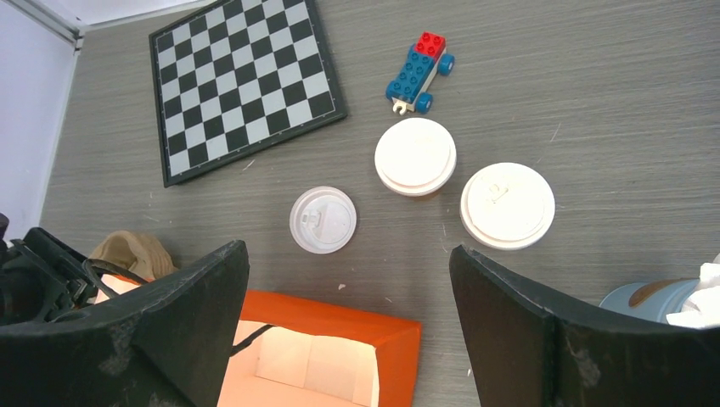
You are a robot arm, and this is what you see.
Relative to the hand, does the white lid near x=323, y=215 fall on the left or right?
Left.
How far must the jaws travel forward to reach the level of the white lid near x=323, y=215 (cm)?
Approximately 23.9 centimetres.
